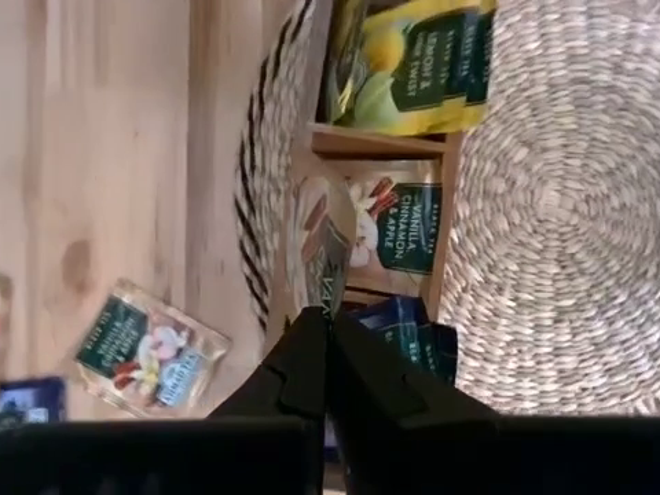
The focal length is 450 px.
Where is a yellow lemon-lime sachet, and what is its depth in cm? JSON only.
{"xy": [418, 35], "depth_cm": 20.6}
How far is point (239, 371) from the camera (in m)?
0.26
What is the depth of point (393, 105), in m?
0.21
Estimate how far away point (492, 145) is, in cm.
25.9
